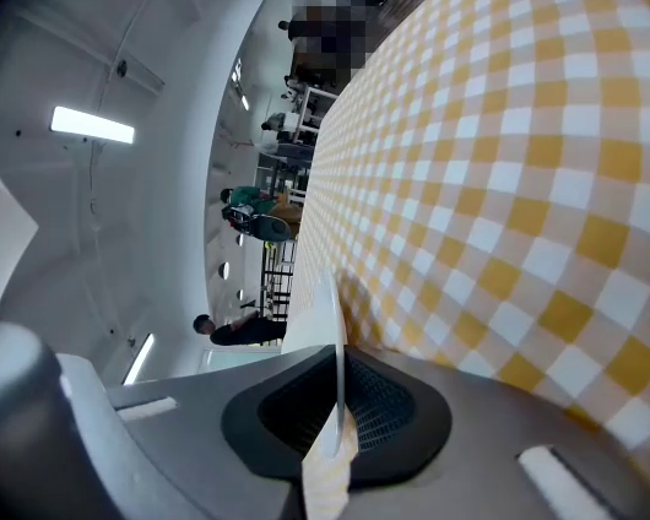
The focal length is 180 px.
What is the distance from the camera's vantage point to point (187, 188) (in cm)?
276.1

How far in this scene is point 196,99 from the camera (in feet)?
7.268

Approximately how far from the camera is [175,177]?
2632mm

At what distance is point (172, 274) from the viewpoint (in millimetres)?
3210

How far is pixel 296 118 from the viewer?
249.6 centimetres

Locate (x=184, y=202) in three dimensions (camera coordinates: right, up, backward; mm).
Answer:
(-2529, 975, -2837)

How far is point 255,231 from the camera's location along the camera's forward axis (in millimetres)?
1965

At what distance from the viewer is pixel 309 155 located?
2.659m

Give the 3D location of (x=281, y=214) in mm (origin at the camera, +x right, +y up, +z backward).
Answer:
(-480, 498, -1974)

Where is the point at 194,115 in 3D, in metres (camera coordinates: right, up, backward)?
(-2.302, 2.408, -2.323)

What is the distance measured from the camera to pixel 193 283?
3401mm

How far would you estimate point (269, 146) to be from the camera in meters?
2.535

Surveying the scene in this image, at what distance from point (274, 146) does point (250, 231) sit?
1539 mm
